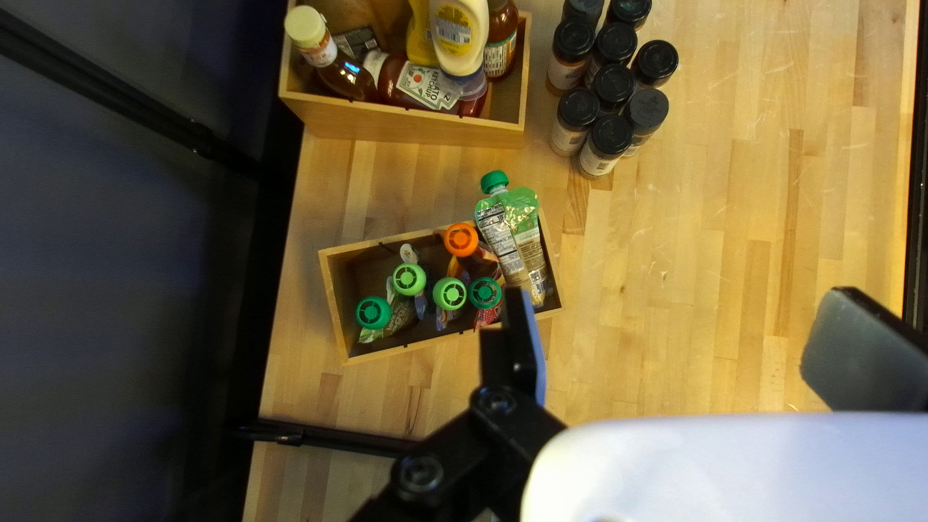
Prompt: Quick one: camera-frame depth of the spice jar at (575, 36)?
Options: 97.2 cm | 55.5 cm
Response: 55.5 cm

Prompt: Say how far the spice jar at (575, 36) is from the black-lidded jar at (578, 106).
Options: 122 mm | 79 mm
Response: 79 mm

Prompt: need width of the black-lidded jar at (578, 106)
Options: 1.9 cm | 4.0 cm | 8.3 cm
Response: 4.0 cm

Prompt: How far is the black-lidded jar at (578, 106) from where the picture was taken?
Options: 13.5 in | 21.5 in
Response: 21.5 in

